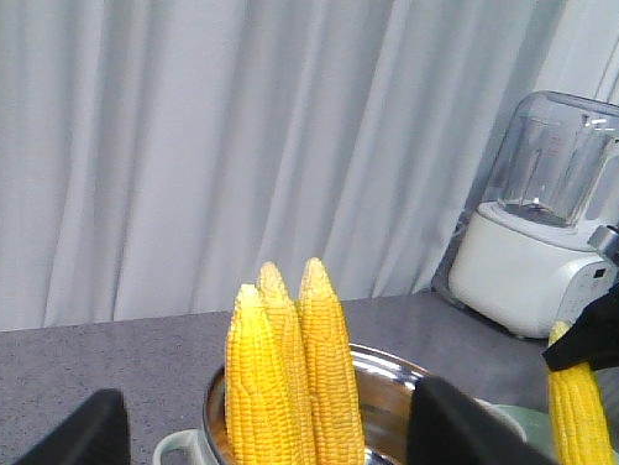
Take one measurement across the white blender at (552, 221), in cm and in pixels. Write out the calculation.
Physical span ≈ 36.7 cm
Opposite edges: (509, 332), (601, 101)
Apparent span = √((601 − 509)² + (332 − 101)²) = 249 px
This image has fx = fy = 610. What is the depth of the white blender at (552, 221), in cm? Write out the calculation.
Depth = focal length × physical span / apparent span = 610 × 36.7 / 249 = 89.9 cm
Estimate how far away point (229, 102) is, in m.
0.71
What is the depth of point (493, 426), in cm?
9.7
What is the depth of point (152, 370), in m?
0.69
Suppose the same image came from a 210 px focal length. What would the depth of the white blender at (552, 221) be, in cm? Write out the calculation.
Depth = focal length × physical span / apparent span = 210 × 36.7 / 249 = 31.0 cm
